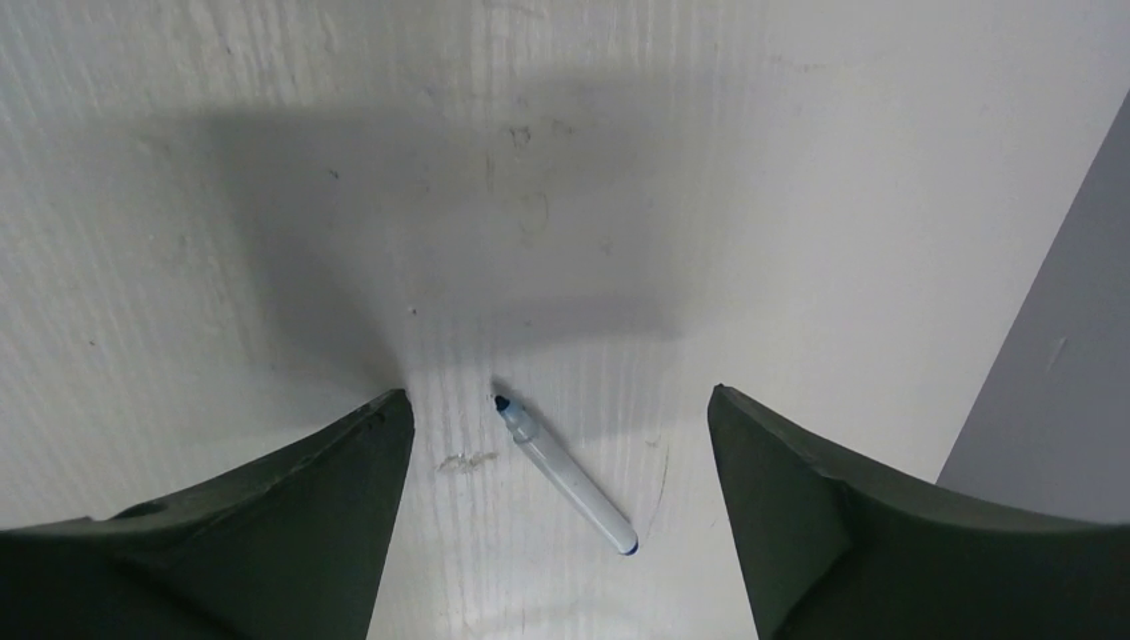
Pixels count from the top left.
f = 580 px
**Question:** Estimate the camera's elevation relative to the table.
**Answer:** ~5.1 in

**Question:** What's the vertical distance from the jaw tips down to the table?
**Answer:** ~0.6 in

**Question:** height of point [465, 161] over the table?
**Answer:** ~0.0 in

